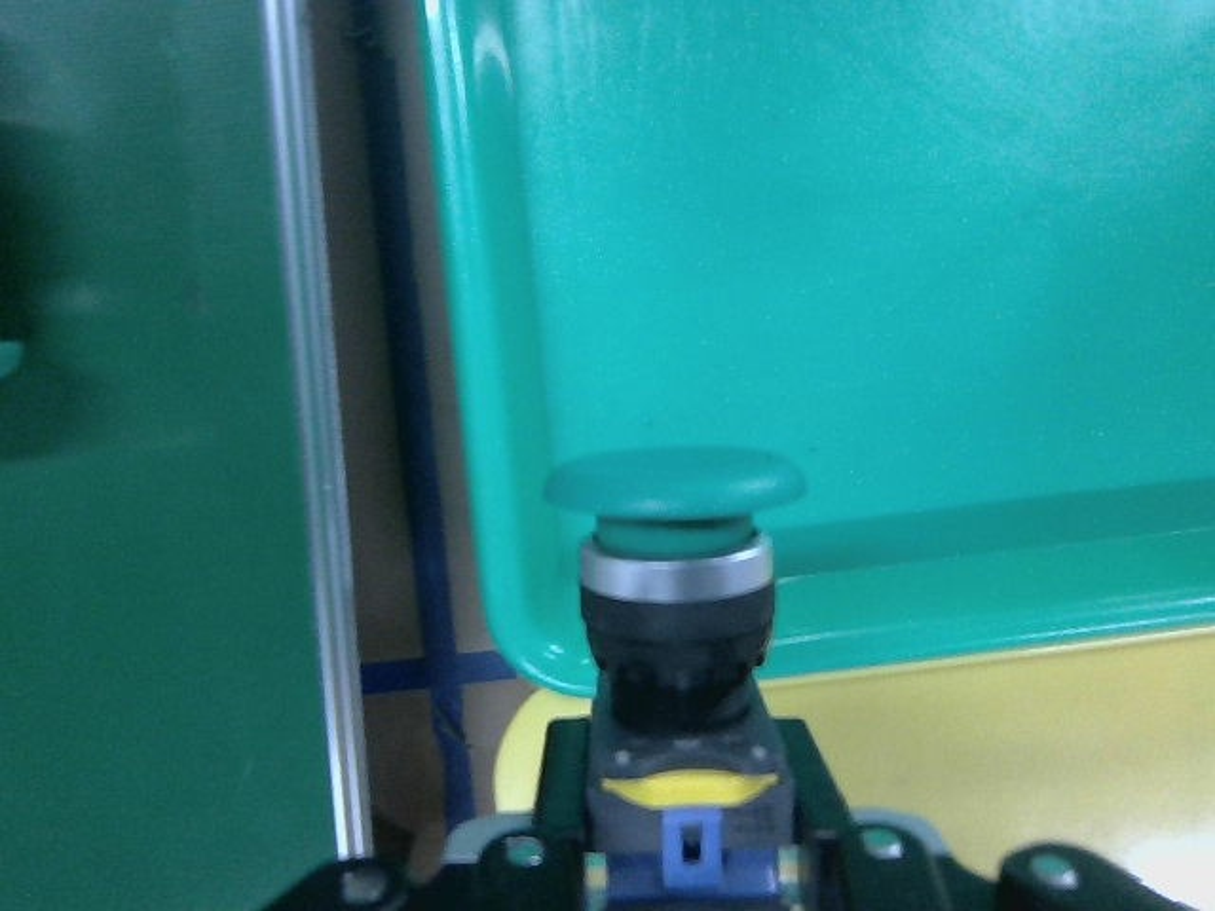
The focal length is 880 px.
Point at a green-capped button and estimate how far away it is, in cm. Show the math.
Pixel: (669, 503)
Endpoints: (555, 503), (781, 503)
Size in the image = 781 - 555 = 226 px
Actual size ~ 3.6 cm
Depth = focal length * actual size / size in the image = 880 * 3.6 / 226 = 14.0 cm
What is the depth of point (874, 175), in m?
0.242
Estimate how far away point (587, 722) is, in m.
0.155
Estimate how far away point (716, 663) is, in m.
0.133
